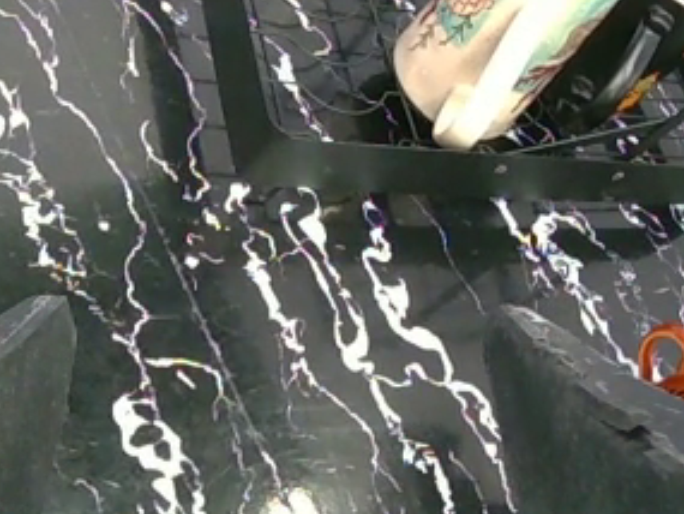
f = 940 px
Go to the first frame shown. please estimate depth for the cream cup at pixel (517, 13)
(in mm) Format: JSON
{"estimate_mm": 511}
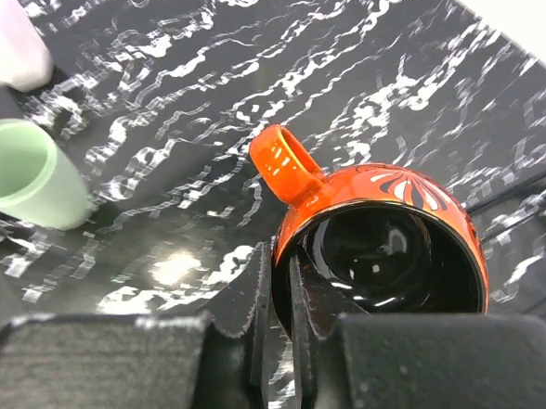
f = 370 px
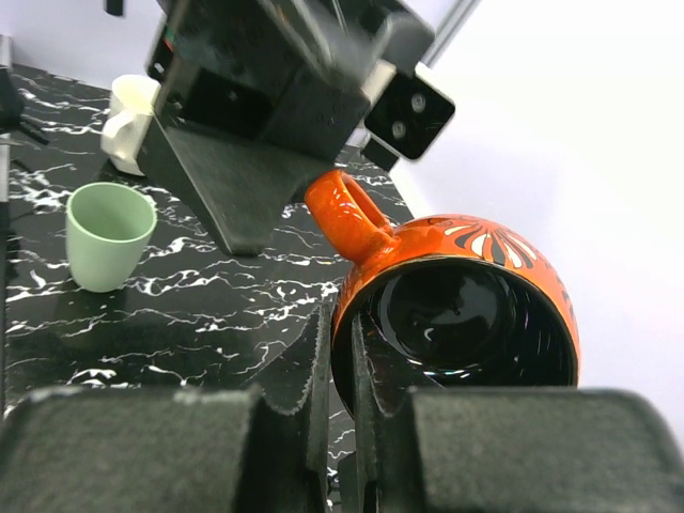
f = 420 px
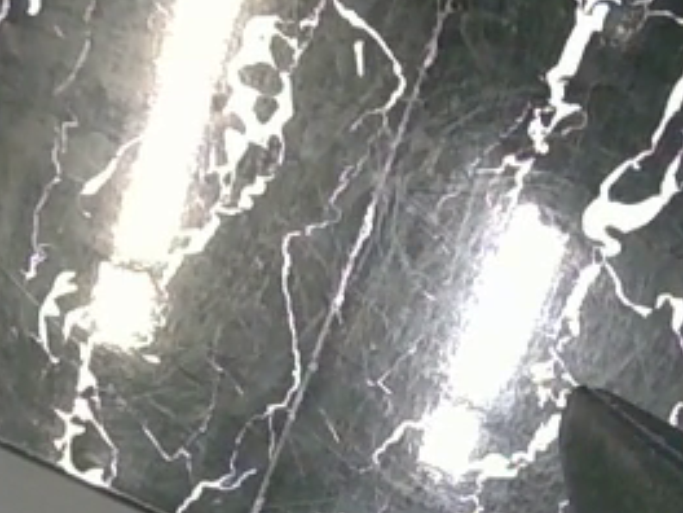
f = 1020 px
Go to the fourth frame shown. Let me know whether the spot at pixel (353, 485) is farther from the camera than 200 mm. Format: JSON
{"estimate": true}
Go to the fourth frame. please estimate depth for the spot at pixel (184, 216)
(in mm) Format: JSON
{"estimate_mm": 373}
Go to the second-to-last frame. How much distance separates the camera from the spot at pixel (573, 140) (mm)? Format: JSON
{"estimate_mm": 697}
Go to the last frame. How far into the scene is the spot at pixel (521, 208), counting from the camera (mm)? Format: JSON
{"estimate_mm": 347}
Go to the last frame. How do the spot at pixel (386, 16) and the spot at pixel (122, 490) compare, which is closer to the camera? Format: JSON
{"estimate": "spot at pixel (386, 16)"}
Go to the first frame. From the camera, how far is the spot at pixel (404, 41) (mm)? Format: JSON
{"estimate_mm": 586}
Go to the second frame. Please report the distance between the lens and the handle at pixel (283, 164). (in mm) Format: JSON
{"estimate_mm": 121}
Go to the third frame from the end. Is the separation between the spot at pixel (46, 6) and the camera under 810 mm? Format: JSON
{"estimate": true}
